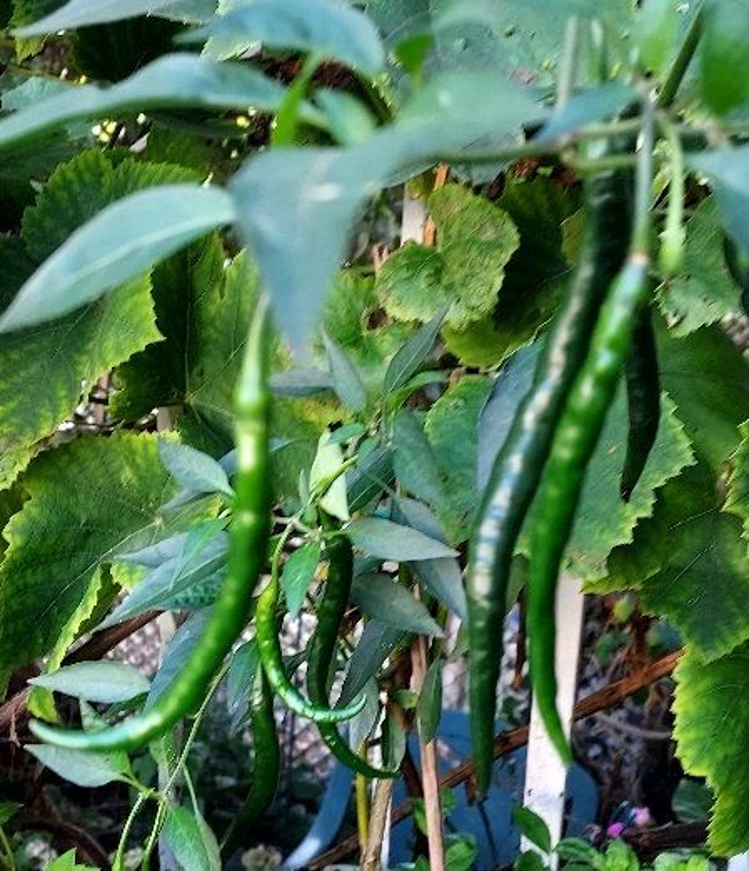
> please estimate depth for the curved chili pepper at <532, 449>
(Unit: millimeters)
390 mm
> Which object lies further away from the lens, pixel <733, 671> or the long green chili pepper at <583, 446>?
Pixel <733, 671>
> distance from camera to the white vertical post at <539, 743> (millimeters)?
798 mm
